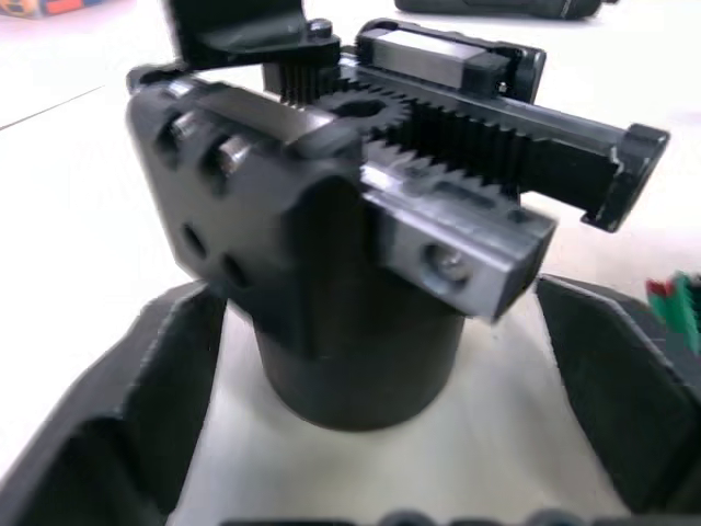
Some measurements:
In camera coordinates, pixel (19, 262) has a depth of 132mm.
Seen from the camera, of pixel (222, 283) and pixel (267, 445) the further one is pixel (267, 445).
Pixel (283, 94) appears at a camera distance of 94mm.
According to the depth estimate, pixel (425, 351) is 81mm from the camera.
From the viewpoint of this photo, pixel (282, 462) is 87mm away.
